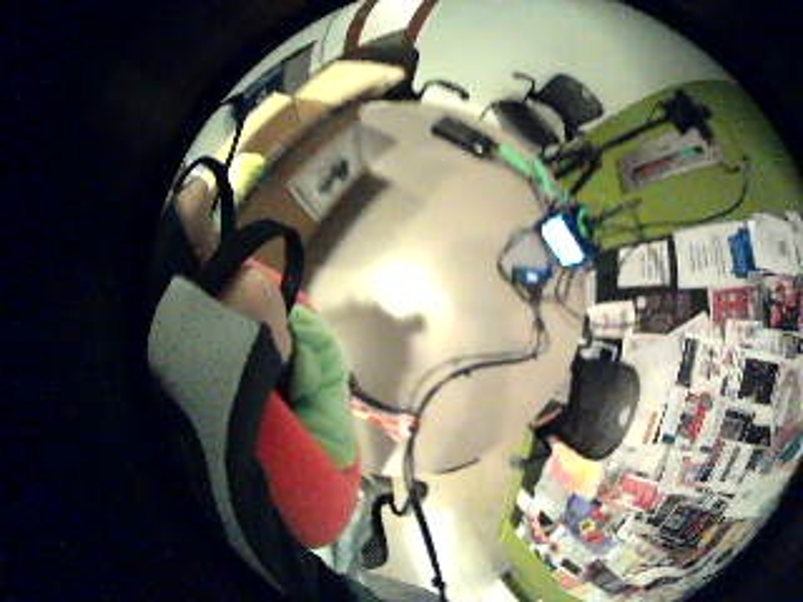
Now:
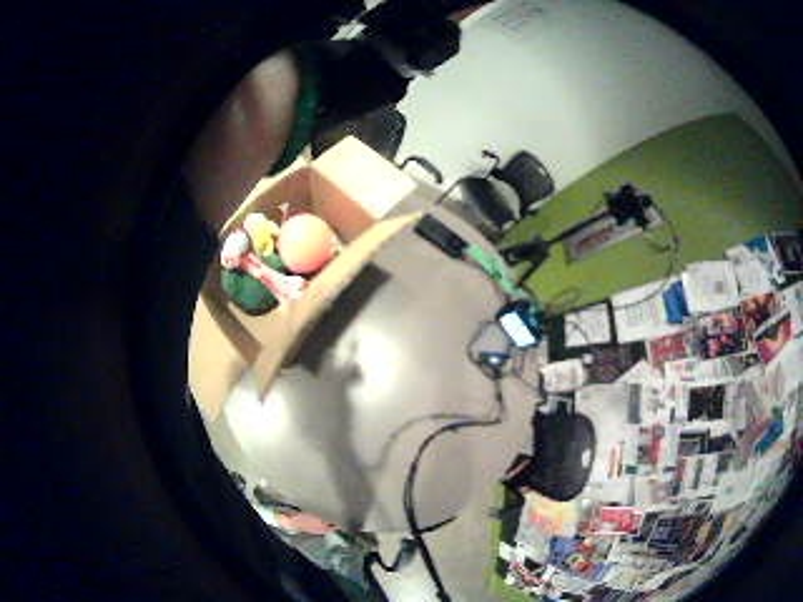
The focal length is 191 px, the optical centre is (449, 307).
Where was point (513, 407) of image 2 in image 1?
[552, 338]
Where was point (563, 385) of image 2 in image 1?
[610, 329]
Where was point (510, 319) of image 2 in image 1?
[554, 229]
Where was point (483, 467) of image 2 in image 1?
[511, 408]
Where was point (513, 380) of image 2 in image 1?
[554, 305]
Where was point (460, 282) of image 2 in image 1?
[488, 183]
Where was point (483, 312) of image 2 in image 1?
[519, 217]
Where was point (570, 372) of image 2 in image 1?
[620, 315]
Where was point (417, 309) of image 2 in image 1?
[432, 213]
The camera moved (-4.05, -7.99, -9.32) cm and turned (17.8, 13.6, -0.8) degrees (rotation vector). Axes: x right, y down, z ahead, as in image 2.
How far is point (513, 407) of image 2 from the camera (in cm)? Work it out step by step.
In image 1: (552, 338)
Lens distortion: too large to triangulate
Depth by eye ≈ 52.9 cm
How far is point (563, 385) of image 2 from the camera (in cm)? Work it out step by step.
In image 1: (610, 329)
Lens distortion: too large to triangulate
Depth by eye ≈ 103.1 cm
